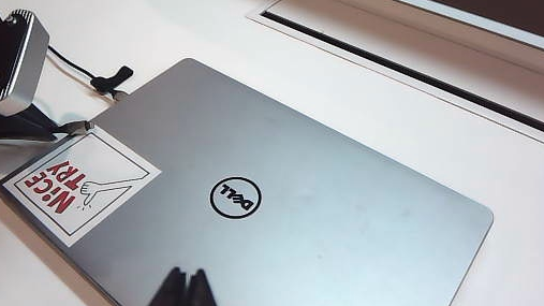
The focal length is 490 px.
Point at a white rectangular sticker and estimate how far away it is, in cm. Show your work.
Location: (82, 184)
Edge pixels: (33, 215), (122, 143)
Apparent size = sqrt((122 - 33)**2 + (215 - 143)**2) = 114 px
True size ~ 9.1 cm
Distance from the camera = focal length * true size / apparent size = 490 * 9.1 / 114 = 39.1 cm
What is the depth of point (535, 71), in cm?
53.2
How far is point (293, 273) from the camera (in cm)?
33.5
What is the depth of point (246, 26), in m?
0.610
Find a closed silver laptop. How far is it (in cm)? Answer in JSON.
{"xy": [251, 209], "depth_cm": 37.4}
